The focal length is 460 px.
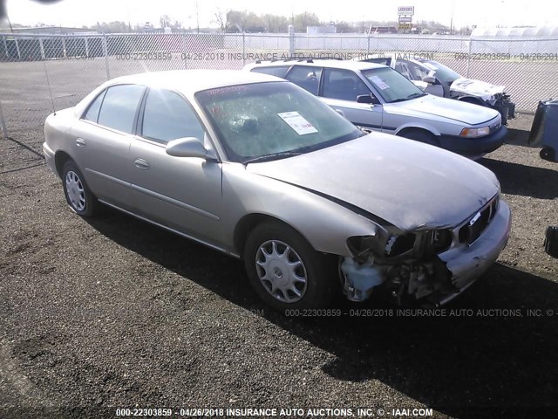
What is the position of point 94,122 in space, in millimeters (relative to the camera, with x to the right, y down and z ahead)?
(-1864, -877, 4652)

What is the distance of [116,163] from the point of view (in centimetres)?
425

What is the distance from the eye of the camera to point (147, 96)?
13.6 feet

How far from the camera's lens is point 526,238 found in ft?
14.8

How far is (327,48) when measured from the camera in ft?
80.3

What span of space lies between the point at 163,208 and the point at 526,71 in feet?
76.2

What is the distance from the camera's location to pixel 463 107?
7105 mm

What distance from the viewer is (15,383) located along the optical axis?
272 centimetres

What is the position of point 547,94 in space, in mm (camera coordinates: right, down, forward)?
(8725, -3719, 14930)

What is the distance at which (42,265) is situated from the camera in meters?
4.13

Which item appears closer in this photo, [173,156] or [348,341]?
[348,341]

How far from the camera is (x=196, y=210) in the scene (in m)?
3.63

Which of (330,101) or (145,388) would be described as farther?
(330,101)

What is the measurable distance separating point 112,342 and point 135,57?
16760 mm

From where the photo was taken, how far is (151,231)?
4781 mm

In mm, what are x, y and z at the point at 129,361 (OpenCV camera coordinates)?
(-936, 952, 2881)

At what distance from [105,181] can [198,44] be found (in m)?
12.0

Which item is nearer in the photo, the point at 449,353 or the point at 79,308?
the point at 449,353

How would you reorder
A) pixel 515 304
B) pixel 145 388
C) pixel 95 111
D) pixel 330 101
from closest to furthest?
pixel 145 388 → pixel 515 304 → pixel 95 111 → pixel 330 101

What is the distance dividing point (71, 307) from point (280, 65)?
562 centimetres

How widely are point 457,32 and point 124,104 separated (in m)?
72.0

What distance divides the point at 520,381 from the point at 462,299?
88cm

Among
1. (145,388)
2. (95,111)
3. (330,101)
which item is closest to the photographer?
(145,388)
